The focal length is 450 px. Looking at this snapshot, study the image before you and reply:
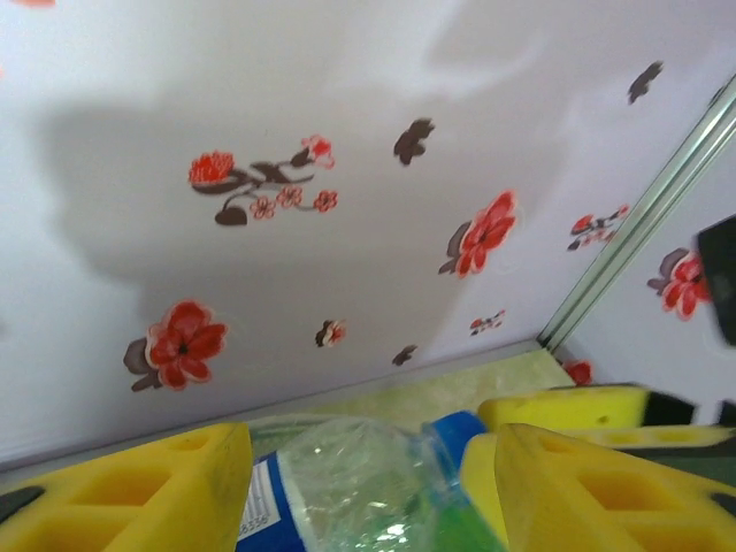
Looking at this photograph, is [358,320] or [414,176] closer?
[414,176]

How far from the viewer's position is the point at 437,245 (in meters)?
0.486

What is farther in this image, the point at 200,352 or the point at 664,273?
the point at 664,273

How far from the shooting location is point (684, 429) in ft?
0.379

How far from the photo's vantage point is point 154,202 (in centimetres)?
31.1

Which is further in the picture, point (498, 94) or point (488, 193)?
point (488, 193)

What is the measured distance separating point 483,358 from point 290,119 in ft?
1.646

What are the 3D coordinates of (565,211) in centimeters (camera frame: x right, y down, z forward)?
(24.3, -8.0, 55.5)

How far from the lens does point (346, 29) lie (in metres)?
0.292

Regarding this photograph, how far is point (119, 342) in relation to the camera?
376 mm

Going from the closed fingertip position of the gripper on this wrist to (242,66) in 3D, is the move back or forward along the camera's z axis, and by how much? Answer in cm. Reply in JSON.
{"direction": "forward", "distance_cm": 18.3}

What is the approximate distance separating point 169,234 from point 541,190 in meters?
0.386

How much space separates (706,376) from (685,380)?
27mm

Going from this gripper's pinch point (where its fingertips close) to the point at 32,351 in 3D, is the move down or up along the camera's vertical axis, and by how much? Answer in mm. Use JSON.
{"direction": "down", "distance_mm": 28}

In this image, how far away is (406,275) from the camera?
0.494 m

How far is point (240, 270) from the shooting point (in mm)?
386

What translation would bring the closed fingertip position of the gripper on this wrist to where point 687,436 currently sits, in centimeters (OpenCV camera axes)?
(7.8, 1.0, 1.5)

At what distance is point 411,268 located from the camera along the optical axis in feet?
1.610

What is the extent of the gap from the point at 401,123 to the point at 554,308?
50.0cm

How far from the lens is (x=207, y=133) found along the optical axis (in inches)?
11.65

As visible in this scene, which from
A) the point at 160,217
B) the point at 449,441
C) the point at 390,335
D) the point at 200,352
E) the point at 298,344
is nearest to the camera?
the point at 449,441

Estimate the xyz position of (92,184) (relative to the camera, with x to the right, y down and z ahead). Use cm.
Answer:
(-17.5, -5.8, 28.4)

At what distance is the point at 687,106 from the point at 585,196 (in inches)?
5.84

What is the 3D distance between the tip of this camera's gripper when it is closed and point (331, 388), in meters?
0.497

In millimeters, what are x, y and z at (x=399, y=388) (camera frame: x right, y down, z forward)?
(42, 149, 597)

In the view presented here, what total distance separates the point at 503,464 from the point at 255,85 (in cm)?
27.5

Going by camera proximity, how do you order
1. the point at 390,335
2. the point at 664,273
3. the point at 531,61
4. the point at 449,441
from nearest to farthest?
the point at 449,441
the point at 531,61
the point at 390,335
the point at 664,273
